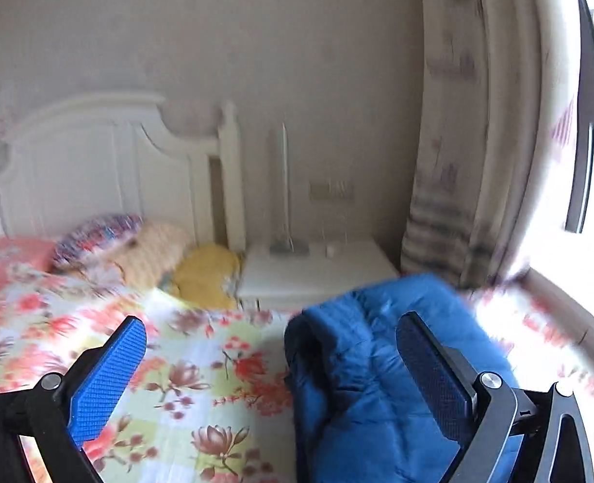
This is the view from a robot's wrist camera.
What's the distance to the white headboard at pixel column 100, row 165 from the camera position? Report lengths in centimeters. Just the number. 103.5
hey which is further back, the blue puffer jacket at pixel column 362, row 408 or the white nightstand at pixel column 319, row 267 white nightstand
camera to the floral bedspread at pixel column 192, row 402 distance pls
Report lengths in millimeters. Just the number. 319
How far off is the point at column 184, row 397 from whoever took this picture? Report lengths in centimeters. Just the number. 32.5
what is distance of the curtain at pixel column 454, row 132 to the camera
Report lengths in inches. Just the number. 31.3
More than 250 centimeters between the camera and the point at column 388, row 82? no
